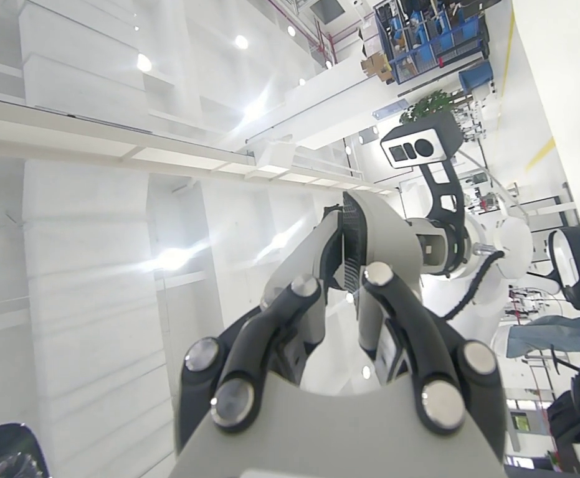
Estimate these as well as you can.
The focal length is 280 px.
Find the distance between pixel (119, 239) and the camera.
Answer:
455.7 centimeters
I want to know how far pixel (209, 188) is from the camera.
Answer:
524.2 centimeters
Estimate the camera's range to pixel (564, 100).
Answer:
27.7 centimeters
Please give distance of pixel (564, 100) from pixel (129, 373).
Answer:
522.3 centimeters
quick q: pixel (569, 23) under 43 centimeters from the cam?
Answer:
Yep
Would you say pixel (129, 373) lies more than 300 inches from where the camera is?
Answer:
Nope
